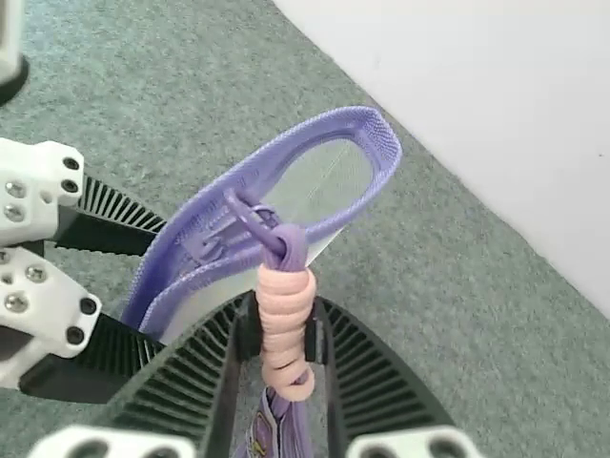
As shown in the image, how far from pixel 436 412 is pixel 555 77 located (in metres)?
0.43

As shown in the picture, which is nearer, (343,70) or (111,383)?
(111,383)

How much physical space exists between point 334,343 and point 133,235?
122 mm

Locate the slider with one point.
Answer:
[249, 221]

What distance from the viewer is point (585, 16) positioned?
36.6cm

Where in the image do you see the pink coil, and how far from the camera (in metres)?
(283, 333), 0.126 metres

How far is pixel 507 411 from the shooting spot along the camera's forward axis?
0.39m

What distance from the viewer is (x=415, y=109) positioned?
1.646ft

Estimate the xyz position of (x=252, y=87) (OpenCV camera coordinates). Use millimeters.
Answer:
(-52, -148, 463)

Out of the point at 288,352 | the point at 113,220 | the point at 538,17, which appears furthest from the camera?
the point at 538,17

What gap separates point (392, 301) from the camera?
402 millimetres

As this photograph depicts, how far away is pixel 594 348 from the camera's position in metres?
0.47

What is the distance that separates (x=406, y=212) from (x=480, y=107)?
138mm

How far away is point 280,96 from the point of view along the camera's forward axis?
18.52 inches

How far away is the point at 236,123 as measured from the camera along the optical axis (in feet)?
1.42

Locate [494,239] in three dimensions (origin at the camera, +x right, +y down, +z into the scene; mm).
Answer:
(218, 15, 490)

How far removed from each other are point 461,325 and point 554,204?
0.18 metres

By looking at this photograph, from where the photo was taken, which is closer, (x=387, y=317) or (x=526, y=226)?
(x=387, y=317)

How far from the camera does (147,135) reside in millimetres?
389
